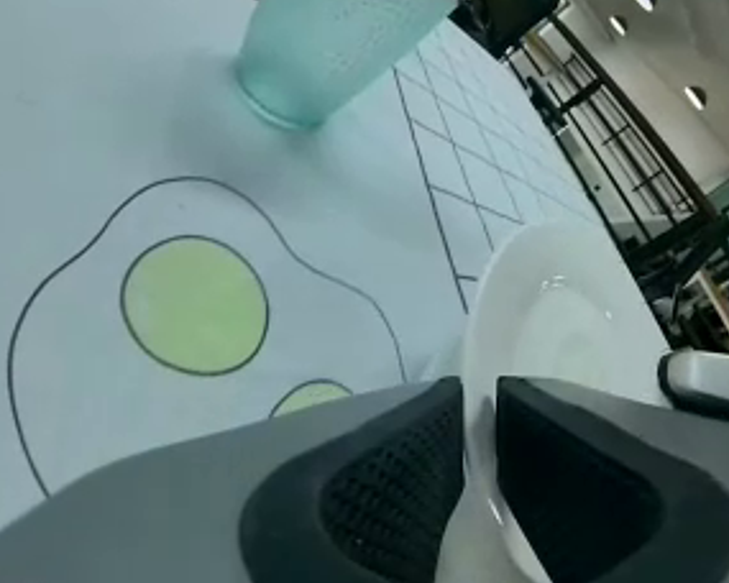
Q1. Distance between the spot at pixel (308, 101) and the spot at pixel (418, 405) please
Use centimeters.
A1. 14.4 cm.

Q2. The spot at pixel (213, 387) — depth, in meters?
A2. 0.120 m.

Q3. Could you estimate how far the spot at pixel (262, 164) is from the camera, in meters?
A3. 0.168 m.

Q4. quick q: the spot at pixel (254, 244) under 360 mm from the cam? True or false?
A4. True.

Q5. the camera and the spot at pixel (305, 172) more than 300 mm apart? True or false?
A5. False.

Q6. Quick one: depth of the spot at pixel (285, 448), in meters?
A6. 0.085 m.

